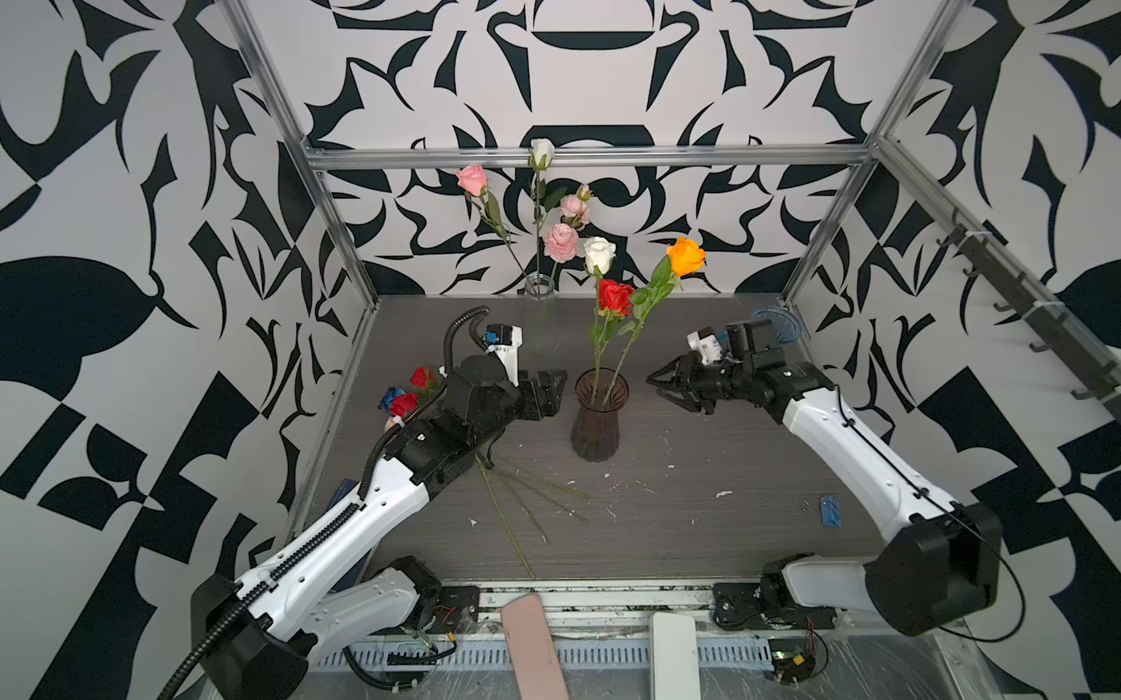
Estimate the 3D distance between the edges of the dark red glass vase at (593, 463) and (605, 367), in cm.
22.8
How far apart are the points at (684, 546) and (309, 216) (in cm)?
106.2
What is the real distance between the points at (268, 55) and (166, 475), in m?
0.749
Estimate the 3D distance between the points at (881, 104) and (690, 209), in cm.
41.5
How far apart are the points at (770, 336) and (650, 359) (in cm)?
22.2
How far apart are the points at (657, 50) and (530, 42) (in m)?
0.235
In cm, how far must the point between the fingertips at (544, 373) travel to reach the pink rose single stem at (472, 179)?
40.9
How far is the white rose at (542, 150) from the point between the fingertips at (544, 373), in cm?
46.7
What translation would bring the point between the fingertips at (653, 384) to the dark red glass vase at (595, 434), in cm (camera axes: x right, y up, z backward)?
-9.4, -12.1, -14.5
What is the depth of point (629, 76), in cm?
85.0
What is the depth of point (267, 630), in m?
0.388
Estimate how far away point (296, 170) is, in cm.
96.2
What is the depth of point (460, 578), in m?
0.791
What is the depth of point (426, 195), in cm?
103.1
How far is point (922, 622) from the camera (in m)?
0.416
